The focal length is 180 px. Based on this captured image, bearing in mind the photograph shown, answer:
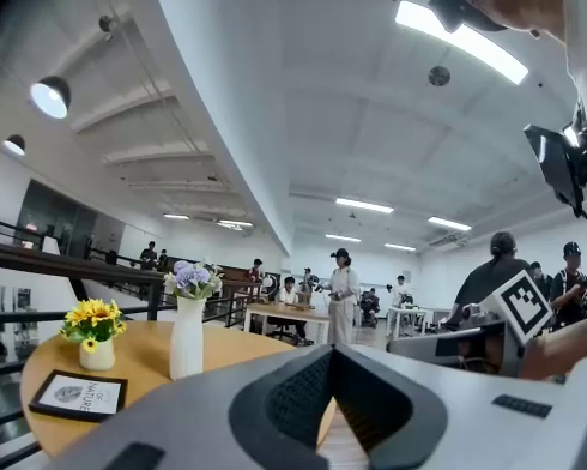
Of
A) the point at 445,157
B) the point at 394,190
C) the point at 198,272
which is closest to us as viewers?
the point at 198,272

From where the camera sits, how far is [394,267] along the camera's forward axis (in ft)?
17.552

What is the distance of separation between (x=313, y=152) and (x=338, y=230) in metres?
3.095

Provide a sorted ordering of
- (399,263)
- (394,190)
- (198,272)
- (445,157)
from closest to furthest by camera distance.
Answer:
(198,272) → (445,157) → (394,190) → (399,263)

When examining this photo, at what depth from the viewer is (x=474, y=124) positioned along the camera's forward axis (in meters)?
1.739

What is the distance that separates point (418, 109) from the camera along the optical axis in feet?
6.590

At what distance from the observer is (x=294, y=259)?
19.682ft

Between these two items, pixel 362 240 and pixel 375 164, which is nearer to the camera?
pixel 375 164

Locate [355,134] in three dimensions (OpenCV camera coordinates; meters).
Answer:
(0.996, -1.766, 2.857)

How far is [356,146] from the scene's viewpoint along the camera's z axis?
3097mm

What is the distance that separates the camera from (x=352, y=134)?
2882 mm

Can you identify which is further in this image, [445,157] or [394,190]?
[394,190]

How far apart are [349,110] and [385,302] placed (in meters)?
5.293

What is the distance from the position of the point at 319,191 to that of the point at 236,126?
10.722 feet

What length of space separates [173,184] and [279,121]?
12.992 feet

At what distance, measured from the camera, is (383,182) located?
147.88 inches

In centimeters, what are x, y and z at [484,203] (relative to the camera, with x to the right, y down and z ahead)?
(474.4, -100.8, 306.5)

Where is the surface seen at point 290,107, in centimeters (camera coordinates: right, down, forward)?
(-11.6, -204.0, 267.1)

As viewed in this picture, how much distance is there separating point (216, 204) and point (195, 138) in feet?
9.418

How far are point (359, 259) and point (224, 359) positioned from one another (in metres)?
5.617

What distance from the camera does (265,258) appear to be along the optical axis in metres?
6.123

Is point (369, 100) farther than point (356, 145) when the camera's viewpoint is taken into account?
No

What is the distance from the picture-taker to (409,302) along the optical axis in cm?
351.7
